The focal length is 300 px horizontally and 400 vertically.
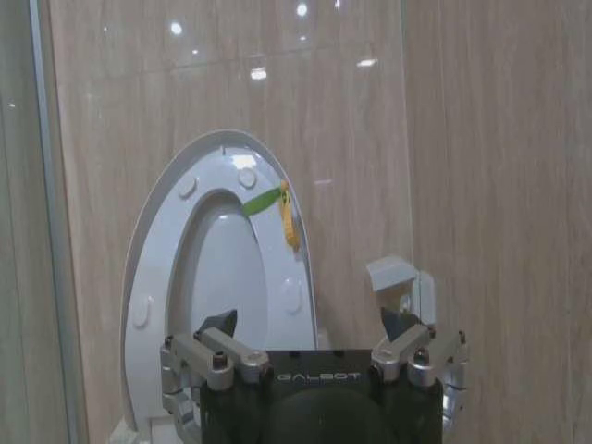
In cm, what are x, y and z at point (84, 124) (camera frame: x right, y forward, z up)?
(-67.9, 93.0, 23.6)

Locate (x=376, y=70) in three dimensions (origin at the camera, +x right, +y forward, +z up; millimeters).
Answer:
(222, 884, 342)

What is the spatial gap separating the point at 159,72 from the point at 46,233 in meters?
0.50

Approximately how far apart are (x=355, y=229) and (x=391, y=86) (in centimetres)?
33.4

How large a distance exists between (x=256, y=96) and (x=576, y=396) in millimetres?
842

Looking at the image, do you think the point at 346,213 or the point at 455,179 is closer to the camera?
the point at 455,179

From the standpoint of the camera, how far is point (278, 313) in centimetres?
55.1

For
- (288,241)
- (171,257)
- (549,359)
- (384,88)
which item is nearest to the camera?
(549,359)

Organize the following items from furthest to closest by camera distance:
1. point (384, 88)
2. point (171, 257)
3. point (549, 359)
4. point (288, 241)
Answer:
point (384, 88) → point (171, 257) → point (288, 241) → point (549, 359)

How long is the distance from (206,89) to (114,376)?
0.72m

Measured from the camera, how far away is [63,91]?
931 mm

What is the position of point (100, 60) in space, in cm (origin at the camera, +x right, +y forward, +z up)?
(-62.3, 92.1, 38.2)

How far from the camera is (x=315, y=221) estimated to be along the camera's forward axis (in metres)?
0.90

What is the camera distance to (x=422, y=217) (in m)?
0.80

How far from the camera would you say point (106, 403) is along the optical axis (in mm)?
914

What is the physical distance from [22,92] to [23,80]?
30 mm

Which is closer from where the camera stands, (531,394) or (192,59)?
(531,394)

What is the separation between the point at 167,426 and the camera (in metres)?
0.56

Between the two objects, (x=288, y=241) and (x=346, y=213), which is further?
(x=346, y=213)

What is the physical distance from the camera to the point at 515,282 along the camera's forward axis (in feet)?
1.44

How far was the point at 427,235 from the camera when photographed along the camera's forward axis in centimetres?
76.7

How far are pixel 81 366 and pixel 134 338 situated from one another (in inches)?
20.88

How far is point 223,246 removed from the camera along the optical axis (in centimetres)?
65.2
